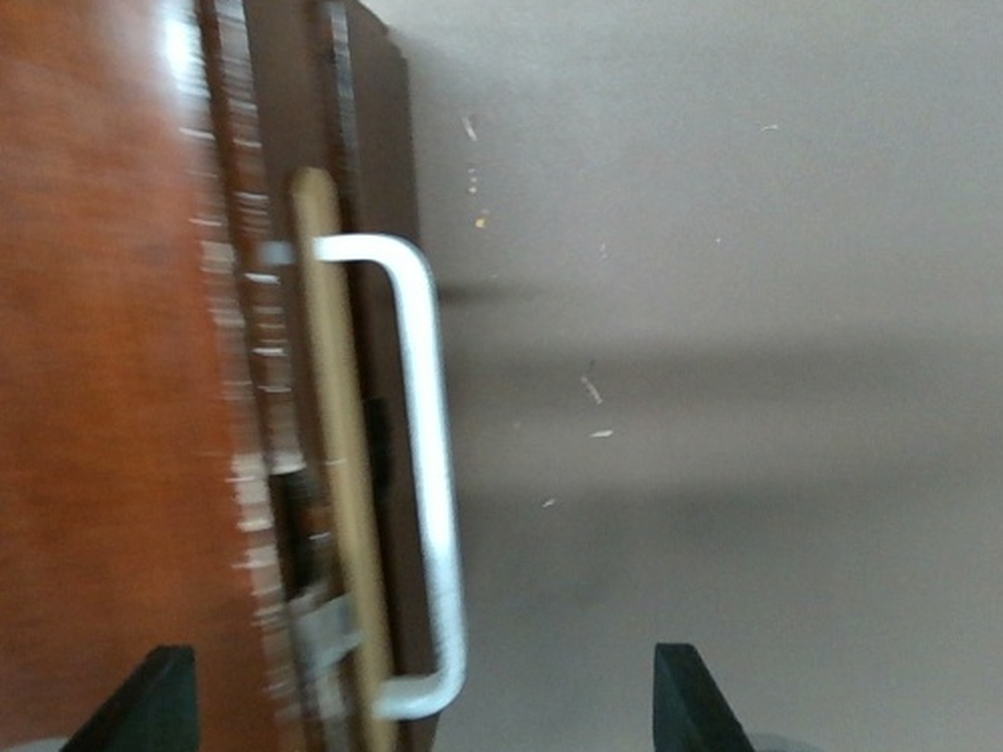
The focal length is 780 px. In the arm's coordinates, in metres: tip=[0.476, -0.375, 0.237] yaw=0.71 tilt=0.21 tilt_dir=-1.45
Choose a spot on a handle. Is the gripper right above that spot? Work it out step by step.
Handle: pixel (431, 463)
Going straight down, the gripper lands at: (508, 367)
Offset right in the image ≈ -0.013 m
Offset up in the image ≈ 0.011 m (measured parallel to the ground, though from here the point appears below the landing spot)
Image right, in the arm's axes = (cos(yaw), sin(yaw)) = (cos(0.71), sin(0.71)) = (0.758, 0.652)
Image up, in the arm's axes = (-sin(yaw), cos(yaw)) = (-0.652, 0.758)
Move = offset right · image right + offset up · image up = -0.013 · (0.758, 0.652) + 0.011 · (-0.652, 0.758) = (-0.017, 0.000) m
Goal = tip + move = (0.476, -0.375) + (-0.017, 0.000) = (0.459, -0.375) m
Distance to move = √((-0.017)² + 0.000²) = 0.017 m
Lined up (within 0.02 m)? 0.017 < 0.02, so yes
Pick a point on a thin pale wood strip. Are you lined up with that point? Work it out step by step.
Thin pale wood strip: pixel (340, 479)
Going straight down, the gripper lands at: (508, 367)
Offset right in the image ≈ -0.038 m
Offset up in the image ≈ 0.011 m (measured parallel to the ground, though from here the point appears below the landing spot)
Image right, in the arm's axes = (cos(yaw), sin(yaw)) = (cos(0.71), sin(0.71)) = (0.758, 0.652)
Image up, in the arm's axes = (-sin(yaw), cos(yaw)) = (-0.652, 0.758)
Move = offset right · image right + offset up · image up = -0.038 · (0.758, 0.652) + 0.011 · (-0.652, 0.758) = (-0.036, -0.016) m
Goal = tip + move = (0.476, -0.375) + (-0.036, -0.016) = (0.440, -0.391) m
Distance to move = √((-0.036)² + (-0.016)²) = 0.039 m
Lined up (within 0.02 m)? 0.039 ≥ 0.02, so no
